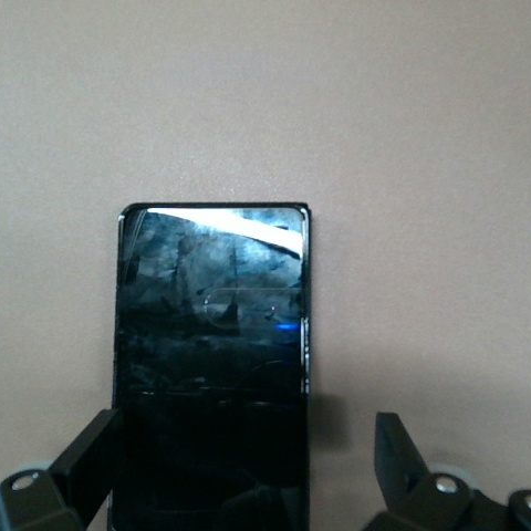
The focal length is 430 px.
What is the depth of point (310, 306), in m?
0.163
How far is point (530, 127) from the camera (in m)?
0.171
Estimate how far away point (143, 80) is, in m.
0.177
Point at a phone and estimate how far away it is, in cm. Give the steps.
Pixel: (214, 332)
Edge pixels: (113, 366), (308, 367)
Span in the image = sqrt((308 - 113)^2 + (367 - 366)^2) = 195 px
Physical span: about 7.3 cm
Depth = focal length * physical span / span in the image = 430 * 7.3 / 195 = 16.1 cm
